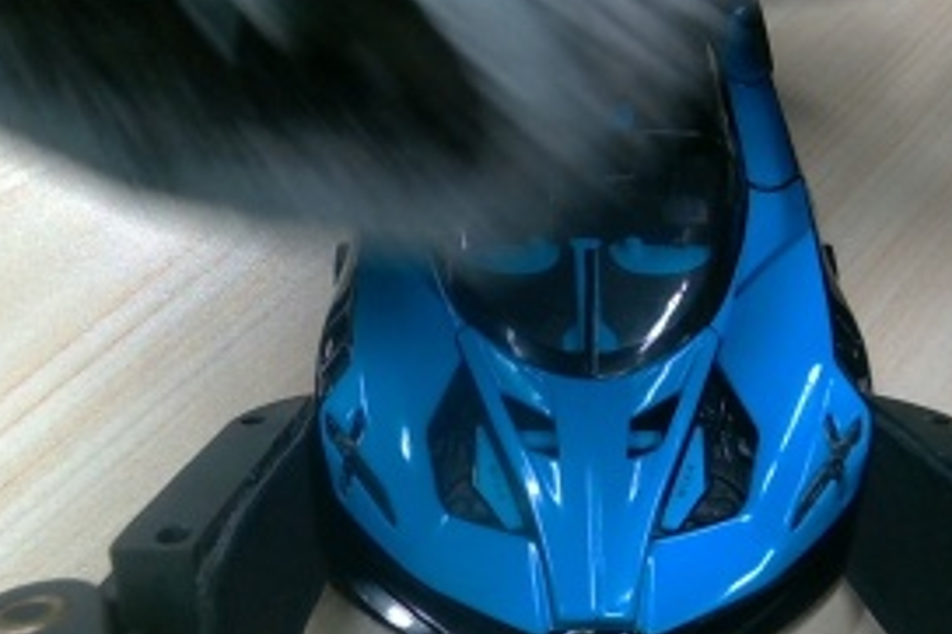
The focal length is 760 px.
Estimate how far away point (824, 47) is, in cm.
16.2
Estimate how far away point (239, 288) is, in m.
0.130
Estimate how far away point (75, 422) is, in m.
0.118
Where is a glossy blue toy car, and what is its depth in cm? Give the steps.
Position in the image: (593, 380)
Edge pixels: (325, 462), (843, 300)
Size in pixels = √((843 − 325)² + (462 − 300)²) = 543 px
True size ≈ 6.4 cm
Depth = focal length × true size ÷ size in pixels = 760 × 6.4 ÷ 543 = 9.0 cm
